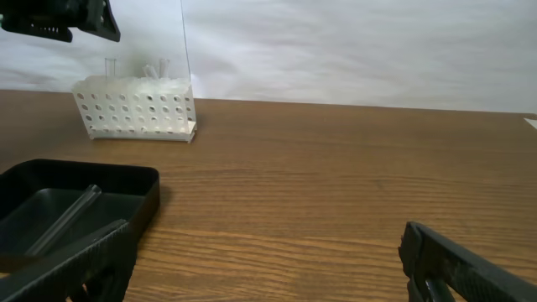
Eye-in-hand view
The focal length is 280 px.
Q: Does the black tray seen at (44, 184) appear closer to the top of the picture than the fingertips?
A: yes
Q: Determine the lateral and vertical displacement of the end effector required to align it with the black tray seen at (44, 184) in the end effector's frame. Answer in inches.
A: left: 11.6 inches, then down: 5.1 inches
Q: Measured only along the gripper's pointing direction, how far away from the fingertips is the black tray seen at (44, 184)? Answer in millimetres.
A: 215 millimetres
